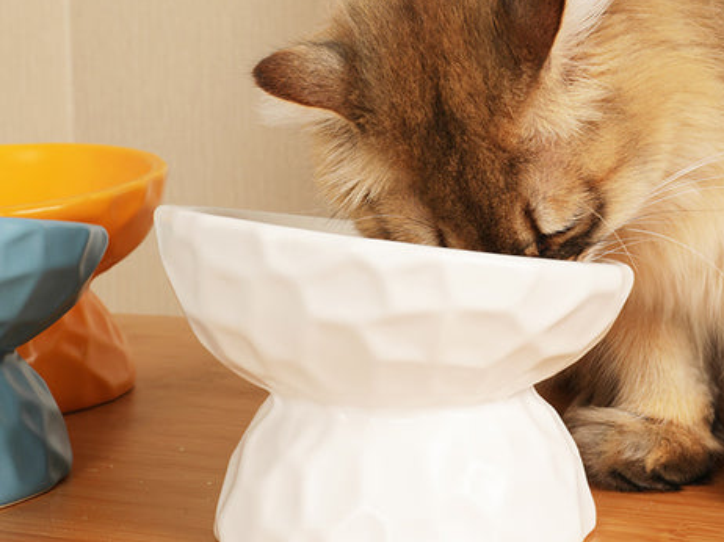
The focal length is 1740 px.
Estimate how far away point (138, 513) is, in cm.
56.5
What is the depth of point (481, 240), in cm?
63.2
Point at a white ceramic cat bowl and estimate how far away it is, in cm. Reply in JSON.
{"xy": [390, 398], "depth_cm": 51.4}
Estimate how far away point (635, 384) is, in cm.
69.0
